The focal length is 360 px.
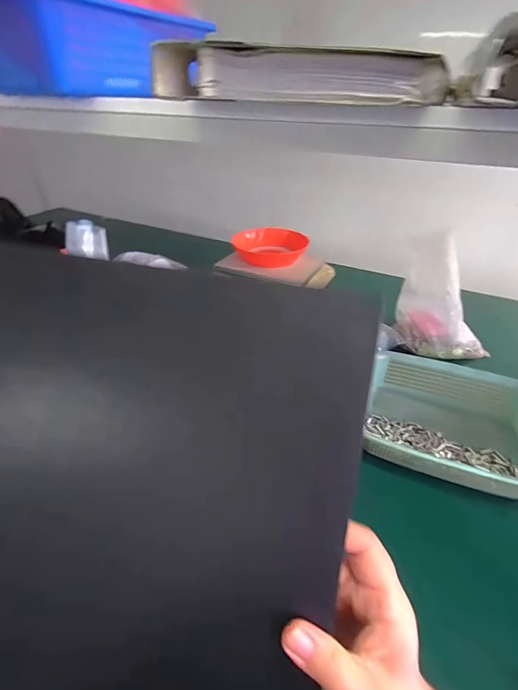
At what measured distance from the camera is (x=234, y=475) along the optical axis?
0.734 meters

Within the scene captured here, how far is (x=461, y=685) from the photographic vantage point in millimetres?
383

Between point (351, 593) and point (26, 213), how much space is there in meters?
1.793

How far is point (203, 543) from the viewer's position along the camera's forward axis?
67.5cm

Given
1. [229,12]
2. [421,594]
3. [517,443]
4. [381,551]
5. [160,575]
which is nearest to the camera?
[381,551]

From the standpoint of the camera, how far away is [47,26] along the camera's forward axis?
440mm

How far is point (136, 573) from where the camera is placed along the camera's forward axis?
0.613 m

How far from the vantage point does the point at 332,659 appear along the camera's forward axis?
0.624ft

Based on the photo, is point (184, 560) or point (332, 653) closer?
point (332, 653)

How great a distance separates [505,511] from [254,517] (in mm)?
435

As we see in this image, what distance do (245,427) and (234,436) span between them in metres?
0.029

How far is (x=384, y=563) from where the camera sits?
0.214 meters

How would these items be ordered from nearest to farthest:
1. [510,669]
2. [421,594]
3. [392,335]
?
[510,669] → [421,594] → [392,335]

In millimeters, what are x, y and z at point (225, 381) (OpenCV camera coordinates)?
(-72, 79, 764)

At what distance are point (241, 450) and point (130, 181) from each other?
1511mm

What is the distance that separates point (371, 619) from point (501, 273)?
2.046m

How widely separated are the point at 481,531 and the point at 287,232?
2.695ft

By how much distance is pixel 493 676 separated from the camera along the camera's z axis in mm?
369

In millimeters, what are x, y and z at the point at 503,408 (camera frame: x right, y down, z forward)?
(395, 102, 575)

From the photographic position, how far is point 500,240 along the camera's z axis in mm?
1724

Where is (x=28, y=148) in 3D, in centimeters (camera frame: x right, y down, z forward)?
(-92.3, -78.7, 142.6)

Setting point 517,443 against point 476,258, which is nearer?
point 517,443

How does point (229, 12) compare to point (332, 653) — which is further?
point (229, 12)
